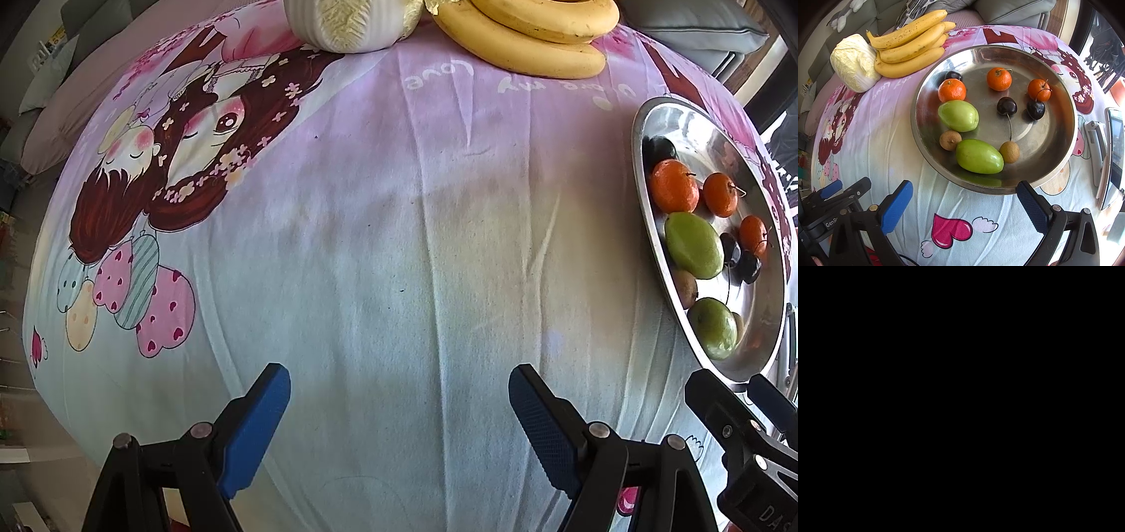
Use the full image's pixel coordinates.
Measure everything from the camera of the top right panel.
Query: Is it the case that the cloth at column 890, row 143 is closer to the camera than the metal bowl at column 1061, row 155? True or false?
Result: False.
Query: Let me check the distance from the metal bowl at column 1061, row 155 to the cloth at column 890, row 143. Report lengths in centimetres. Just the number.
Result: 24.5
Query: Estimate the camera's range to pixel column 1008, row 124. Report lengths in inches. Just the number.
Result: 6.4
